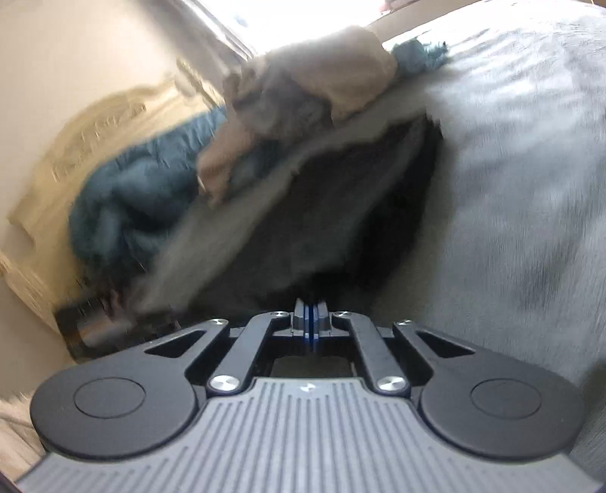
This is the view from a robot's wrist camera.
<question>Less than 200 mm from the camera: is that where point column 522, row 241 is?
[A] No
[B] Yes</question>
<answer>B</answer>
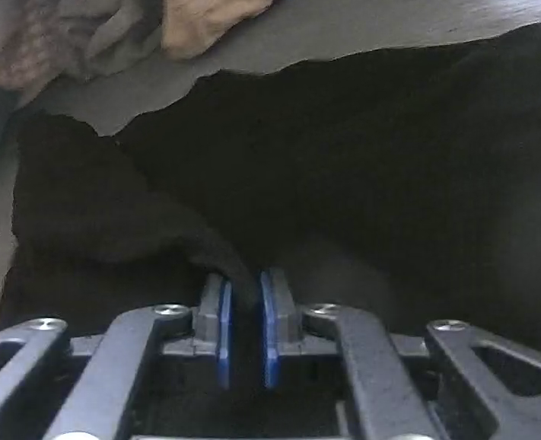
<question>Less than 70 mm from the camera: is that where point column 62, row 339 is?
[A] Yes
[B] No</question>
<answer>B</answer>
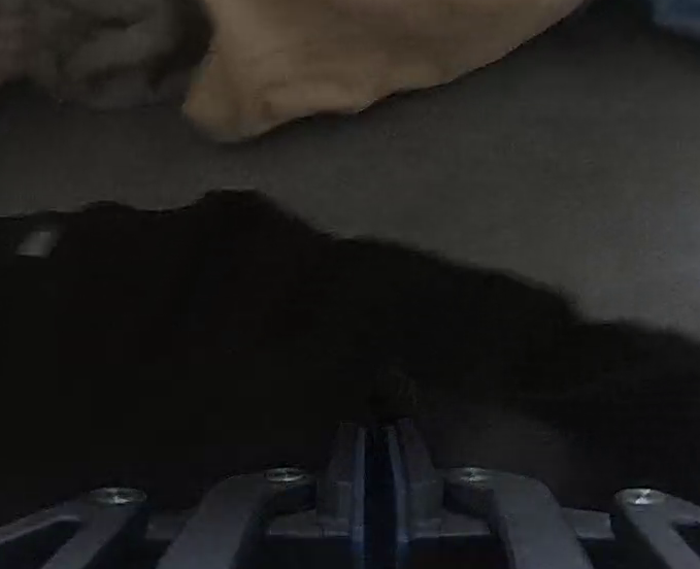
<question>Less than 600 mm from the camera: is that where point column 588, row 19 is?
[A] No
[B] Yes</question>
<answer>B</answer>
